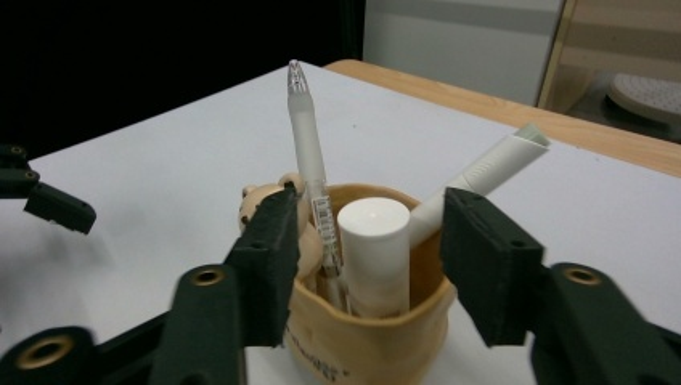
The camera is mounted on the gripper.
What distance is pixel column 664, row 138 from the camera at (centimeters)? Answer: Roughly 130.7 cm.
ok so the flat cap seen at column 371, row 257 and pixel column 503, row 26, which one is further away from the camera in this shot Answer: Pixel column 503, row 26, it's more distant.
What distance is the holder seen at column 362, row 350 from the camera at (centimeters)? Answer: Estimated at 12.2 cm.
